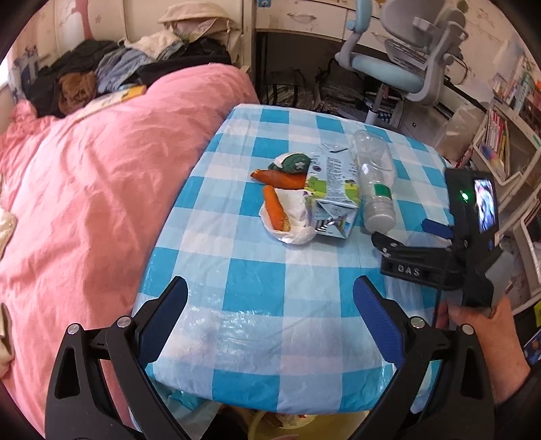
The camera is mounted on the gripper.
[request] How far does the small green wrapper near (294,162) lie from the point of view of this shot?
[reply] approx. 241 millimetres
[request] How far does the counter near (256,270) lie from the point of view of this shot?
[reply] approx. 201 millimetres
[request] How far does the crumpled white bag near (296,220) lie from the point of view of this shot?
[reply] approx. 235 millimetres
